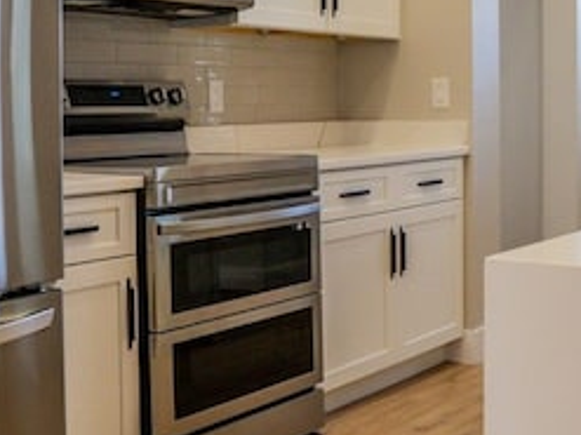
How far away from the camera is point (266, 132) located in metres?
3.77

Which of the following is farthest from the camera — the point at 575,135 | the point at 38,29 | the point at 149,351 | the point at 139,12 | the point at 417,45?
the point at 575,135

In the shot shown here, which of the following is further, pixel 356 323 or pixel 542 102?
pixel 542 102

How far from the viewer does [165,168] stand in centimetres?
261

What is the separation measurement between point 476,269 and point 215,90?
125cm

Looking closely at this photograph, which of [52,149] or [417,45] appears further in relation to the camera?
[417,45]

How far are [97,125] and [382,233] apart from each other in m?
1.04

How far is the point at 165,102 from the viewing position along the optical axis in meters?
3.31

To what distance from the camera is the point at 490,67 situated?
3.93 m

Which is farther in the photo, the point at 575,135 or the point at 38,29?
the point at 575,135

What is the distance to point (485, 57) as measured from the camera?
3886mm

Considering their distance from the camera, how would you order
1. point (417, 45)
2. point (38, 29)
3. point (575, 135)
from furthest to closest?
point (575, 135), point (417, 45), point (38, 29)

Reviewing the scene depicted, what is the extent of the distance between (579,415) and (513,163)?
4144mm

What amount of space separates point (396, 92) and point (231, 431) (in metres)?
1.71

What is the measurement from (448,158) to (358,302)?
73 centimetres

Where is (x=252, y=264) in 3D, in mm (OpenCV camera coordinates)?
(-103, 129, 2853)

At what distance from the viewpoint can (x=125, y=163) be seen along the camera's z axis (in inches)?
117

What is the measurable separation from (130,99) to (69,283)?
0.93m

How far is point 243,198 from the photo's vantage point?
281cm

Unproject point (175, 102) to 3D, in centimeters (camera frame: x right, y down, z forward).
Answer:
(-38, -39, 335)

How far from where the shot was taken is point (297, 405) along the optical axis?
10.00 feet

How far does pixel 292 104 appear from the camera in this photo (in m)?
3.91

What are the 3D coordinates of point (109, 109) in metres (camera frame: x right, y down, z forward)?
(-0.56, -0.34, 3.10)
